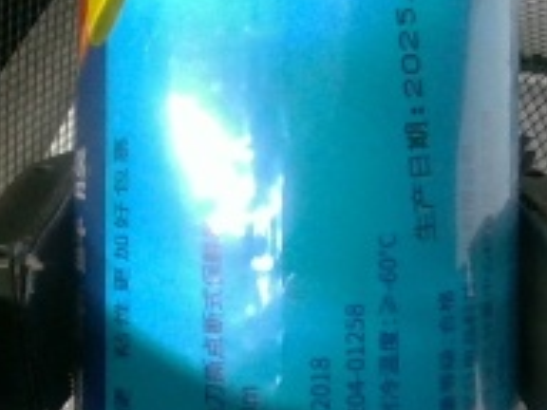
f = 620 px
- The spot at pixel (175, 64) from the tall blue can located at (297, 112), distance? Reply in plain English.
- My estimate is 1.3 centimetres.
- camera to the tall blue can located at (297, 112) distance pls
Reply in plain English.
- Its depth is about 6.2 centimetres.
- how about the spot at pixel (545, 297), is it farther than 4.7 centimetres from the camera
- Yes
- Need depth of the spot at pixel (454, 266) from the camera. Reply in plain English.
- Depth: 6.9 centimetres.
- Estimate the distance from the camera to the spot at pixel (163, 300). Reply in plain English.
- 6.4 centimetres or so.
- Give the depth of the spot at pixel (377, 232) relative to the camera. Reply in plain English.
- 6.5 centimetres.
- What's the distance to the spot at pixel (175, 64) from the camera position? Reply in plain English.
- About 6.2 centimetres from the camera.
